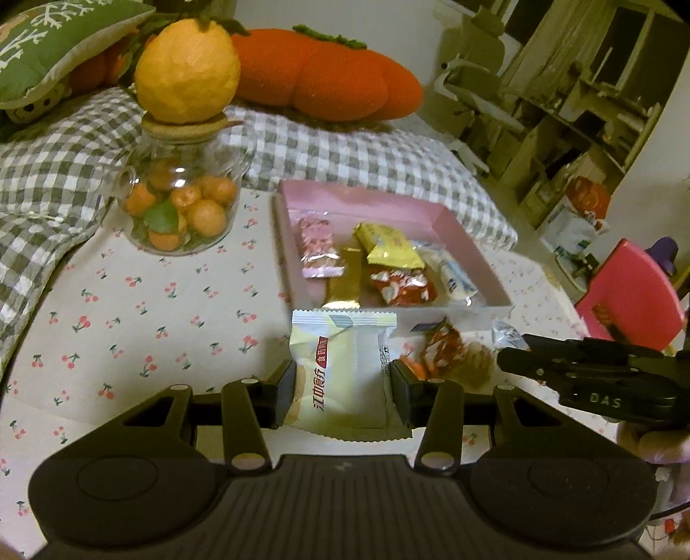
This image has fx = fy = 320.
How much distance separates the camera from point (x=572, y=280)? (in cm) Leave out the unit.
145.1
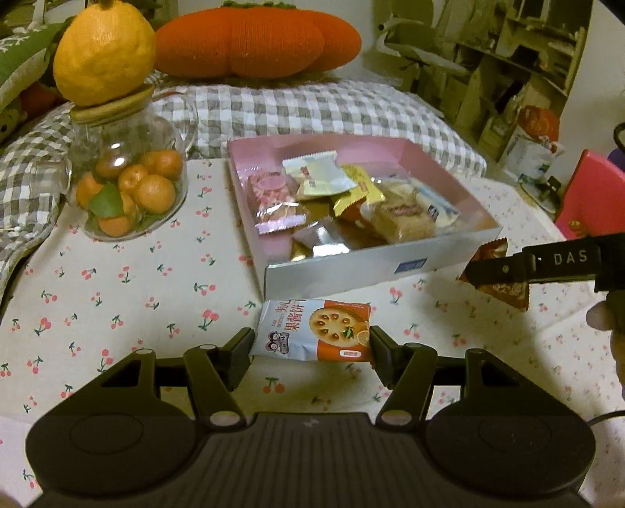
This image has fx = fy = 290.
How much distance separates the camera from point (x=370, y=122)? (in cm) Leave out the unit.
38.3
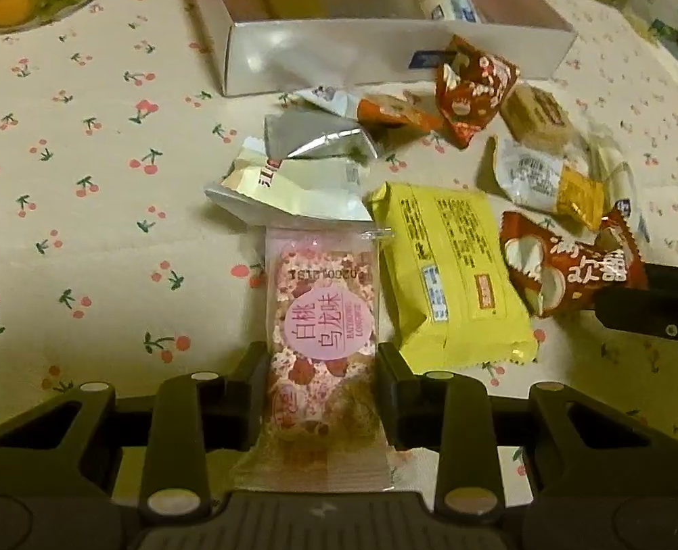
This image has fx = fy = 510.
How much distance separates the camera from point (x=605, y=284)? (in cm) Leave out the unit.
20.1
